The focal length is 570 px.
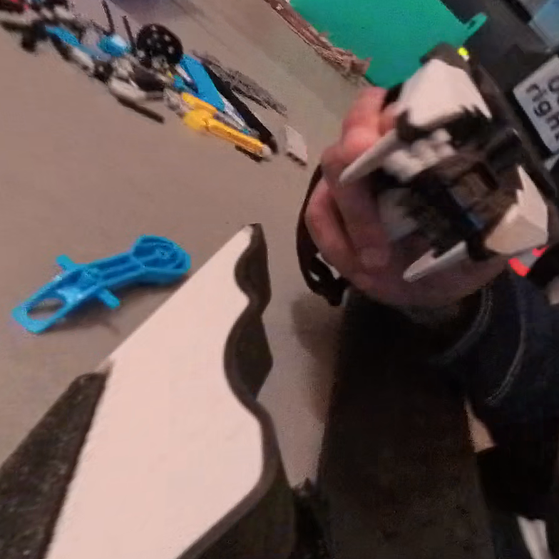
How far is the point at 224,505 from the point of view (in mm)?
72

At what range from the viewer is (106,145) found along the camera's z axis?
0.369 meters

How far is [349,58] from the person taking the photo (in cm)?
122.9

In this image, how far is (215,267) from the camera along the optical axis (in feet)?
0.397

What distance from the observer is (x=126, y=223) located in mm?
319

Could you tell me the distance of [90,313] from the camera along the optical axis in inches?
10.02
